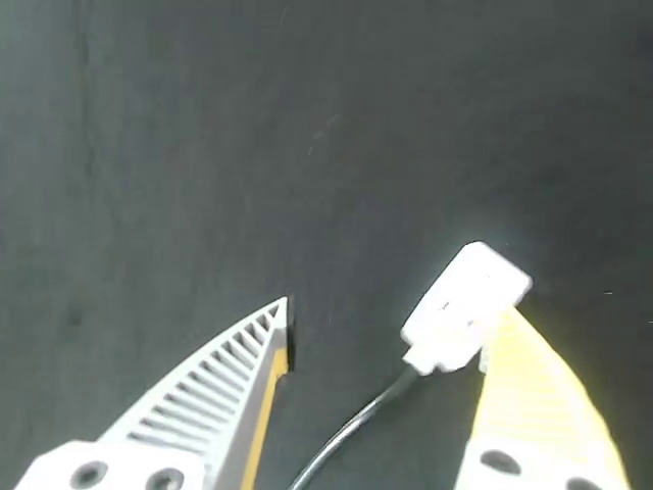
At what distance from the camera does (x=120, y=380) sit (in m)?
0.223

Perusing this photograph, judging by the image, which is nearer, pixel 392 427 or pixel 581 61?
pixel 392 427

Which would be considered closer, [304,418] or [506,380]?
[506,380]

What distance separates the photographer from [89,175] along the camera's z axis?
26.3cm

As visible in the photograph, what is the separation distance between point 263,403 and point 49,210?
21.2 cm

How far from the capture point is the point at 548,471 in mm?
71

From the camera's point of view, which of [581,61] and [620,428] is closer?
[620,428]

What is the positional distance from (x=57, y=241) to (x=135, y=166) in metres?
0.057

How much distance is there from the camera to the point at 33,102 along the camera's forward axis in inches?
11.16

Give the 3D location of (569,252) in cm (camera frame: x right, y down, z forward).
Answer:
(12.1, 0.7, 22.2)

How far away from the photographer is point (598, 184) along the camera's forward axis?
0.232 meters

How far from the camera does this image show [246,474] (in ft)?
0.295

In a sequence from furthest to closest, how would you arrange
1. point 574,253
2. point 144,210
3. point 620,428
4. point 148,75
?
point 148,75
point 144,210
point 574,253
point 620,428

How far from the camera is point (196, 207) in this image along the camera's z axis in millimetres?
249

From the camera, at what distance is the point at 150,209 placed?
25.2 centimetres

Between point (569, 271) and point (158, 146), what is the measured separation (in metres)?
0.224

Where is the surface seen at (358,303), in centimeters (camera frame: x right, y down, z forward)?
(2.1, 3.1, 22.3)

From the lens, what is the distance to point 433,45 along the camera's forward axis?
0.268 m

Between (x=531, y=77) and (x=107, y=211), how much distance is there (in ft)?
0.797

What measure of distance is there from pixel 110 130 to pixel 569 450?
0.270 meters

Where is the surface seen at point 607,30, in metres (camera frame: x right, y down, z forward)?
(0.165, -0.118, 0.261)

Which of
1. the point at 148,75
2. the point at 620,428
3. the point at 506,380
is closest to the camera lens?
the point at 506,380

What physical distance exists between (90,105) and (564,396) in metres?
0.284
